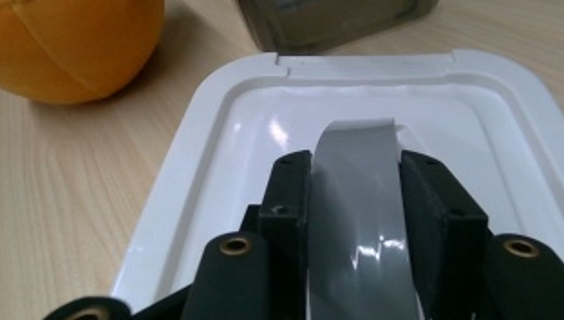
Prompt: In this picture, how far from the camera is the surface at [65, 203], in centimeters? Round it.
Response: 21

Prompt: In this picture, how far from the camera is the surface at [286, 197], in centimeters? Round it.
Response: 8

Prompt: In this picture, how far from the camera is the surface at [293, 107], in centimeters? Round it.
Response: 21

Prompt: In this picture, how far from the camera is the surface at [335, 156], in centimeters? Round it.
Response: 10

